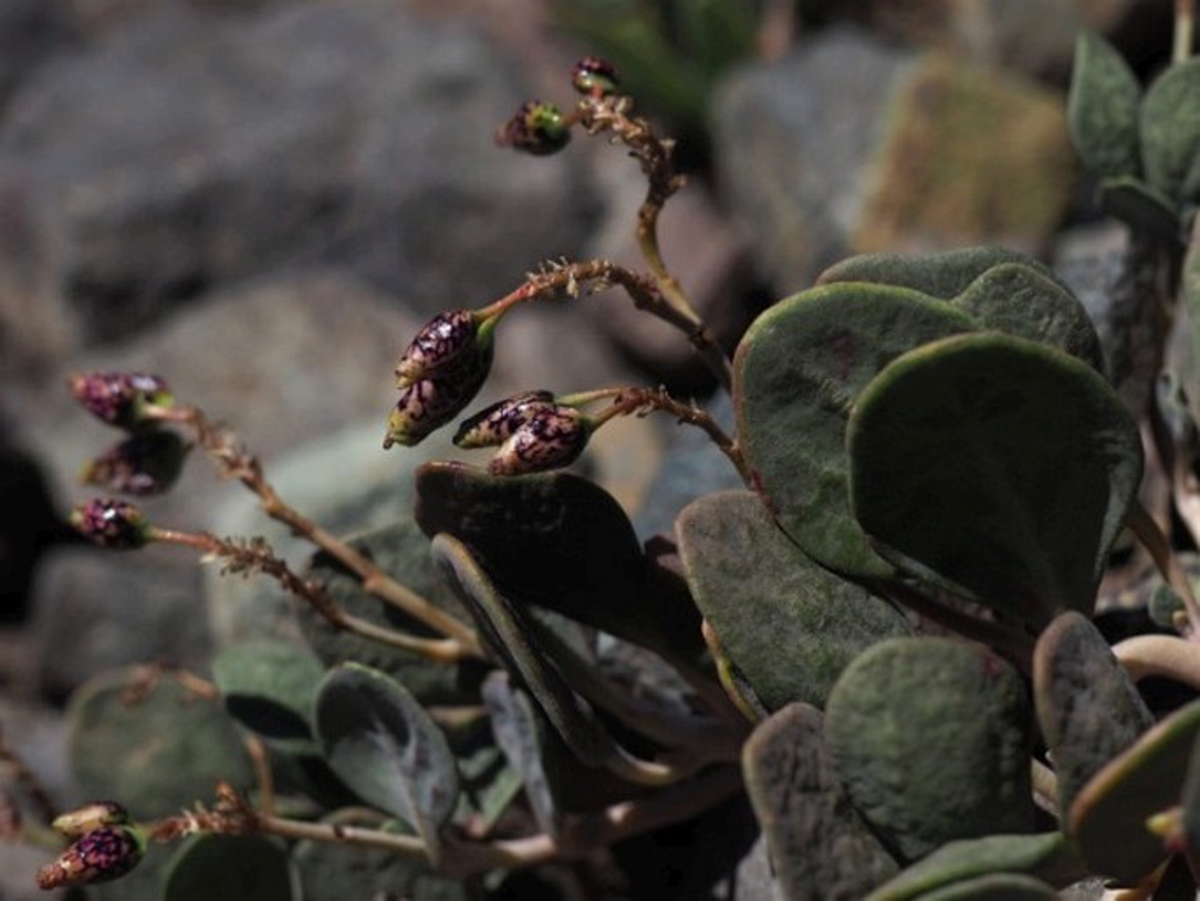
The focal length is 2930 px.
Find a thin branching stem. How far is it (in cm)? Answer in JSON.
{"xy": [326, 540], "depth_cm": 29.0}
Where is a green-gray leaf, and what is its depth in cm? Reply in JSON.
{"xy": [818, 402], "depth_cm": 24.8}
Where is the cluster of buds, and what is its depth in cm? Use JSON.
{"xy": [528, 433], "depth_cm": 24.5}
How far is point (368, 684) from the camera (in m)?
0.270
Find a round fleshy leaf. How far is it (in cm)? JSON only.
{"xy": [995, 470], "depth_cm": 24.1}
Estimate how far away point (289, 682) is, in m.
0.301
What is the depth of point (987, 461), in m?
0.241
